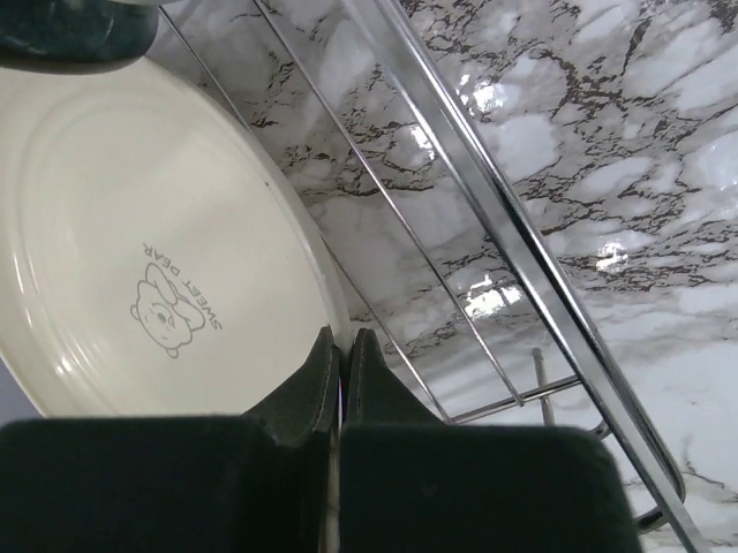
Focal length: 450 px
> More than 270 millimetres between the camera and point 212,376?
no
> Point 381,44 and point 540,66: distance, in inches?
About 2.1 inches apart.
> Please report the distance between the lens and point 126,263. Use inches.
The camera is 7.6 inches from point 126,263.
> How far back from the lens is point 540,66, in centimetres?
It's 14.6 centimetres away.
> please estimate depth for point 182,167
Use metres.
The camera is 0.157 metres from point 182,167.
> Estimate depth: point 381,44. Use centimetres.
I'd say 15.7 centimetres.
